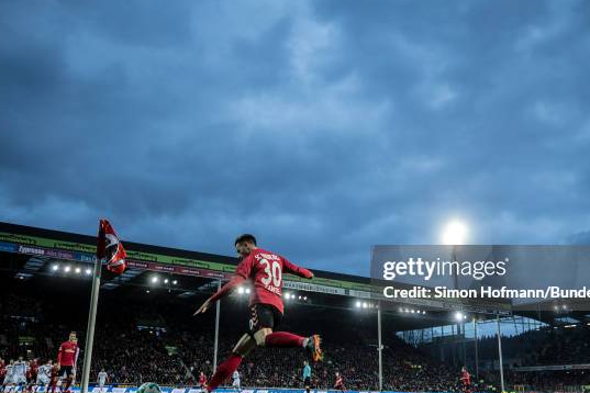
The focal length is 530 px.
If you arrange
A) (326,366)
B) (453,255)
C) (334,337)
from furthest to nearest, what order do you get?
(334,337), (326,366), (453,255)

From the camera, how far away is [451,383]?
52.3 meters

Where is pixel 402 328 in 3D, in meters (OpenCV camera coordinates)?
(12.91, 15.90, 62.49)

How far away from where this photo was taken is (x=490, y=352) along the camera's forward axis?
234ft

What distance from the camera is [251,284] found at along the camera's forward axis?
283 inches

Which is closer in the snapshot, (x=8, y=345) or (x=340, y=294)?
(x=8, y=345)

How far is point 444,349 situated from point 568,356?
56.7 feet

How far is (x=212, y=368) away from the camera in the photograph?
39808 mm

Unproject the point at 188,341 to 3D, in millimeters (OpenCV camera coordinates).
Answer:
(-8892, 12181, 44021)

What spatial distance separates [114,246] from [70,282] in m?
36.7

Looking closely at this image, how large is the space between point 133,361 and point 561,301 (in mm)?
42210

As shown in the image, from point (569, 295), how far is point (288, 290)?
96.2ft

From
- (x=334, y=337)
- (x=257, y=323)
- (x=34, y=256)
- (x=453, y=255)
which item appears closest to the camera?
(x=257, y=323)

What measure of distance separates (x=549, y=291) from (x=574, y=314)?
1760 cm

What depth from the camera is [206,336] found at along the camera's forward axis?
153ft

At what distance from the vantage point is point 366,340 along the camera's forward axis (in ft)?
186

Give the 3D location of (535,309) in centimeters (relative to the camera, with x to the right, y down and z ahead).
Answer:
(2534, 1188, 5453)

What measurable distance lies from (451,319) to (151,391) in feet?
172

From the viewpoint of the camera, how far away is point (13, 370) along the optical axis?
23672 millimetres

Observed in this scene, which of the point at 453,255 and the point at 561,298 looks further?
the point at 561,298

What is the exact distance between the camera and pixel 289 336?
7063 millimetres

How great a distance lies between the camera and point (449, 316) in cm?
5576

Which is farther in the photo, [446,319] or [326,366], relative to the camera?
[446,319]
